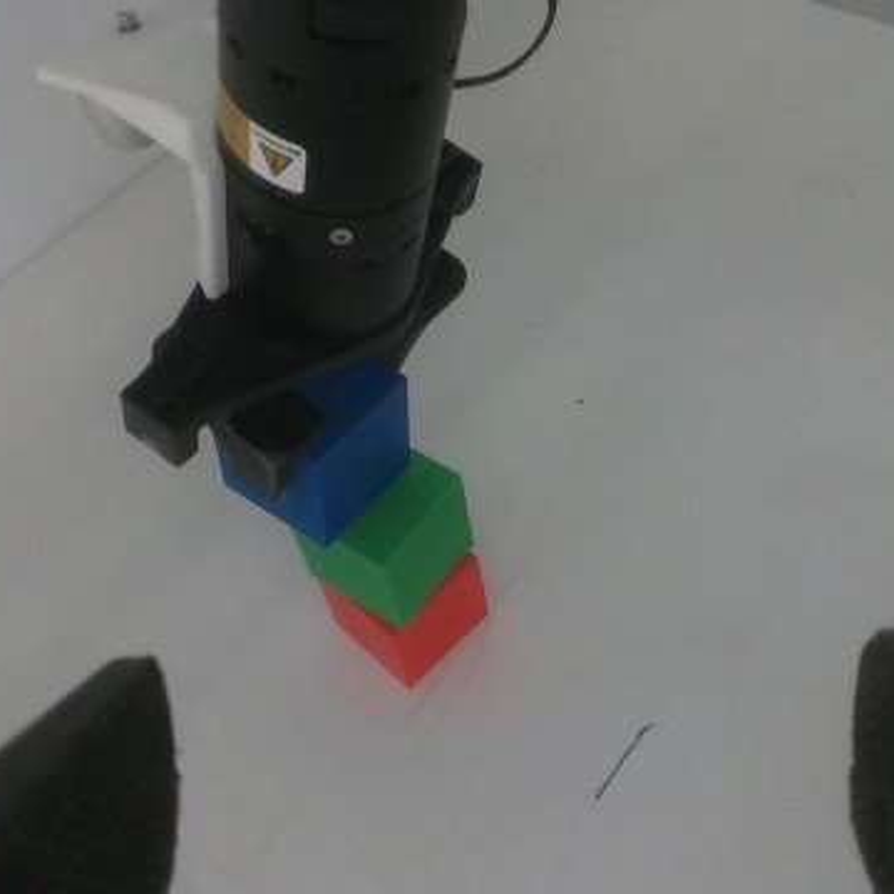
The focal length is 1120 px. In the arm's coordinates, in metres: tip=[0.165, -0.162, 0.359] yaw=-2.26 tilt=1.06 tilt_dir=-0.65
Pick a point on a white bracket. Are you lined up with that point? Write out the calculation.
White bracket: pixel (150, 125)
Where the gripper would land if lowered vertically: below the image
Gap right in the image ≈ -0.095 m
Gap up in the image ≈ 0.209 m
Image right, in the arm's axes = (cos(yaw), sin(yaw)) = (cos(-2.26), sin(-2.26)) = (-0.636, -0.772)
Image up, in the arm's axes = (-sin(yaw), cos(yaw)) = (0.772, -0.636)
Move = gap right × image right + gap up × image up = -0.095 × (-0.636, -0.772) + 0.209 × (0.772, -0.636) = (0.222, -0.060) m
Target = tip + move = (0.165, -0.162) + (0.222, -0.060) = (0.387, -0.222) m
Length of the move = √(0.222² + (-0.060)²) = 0.230 m
Lined up (within 0.02 m)? 0.230 ≥ 0.02, so no
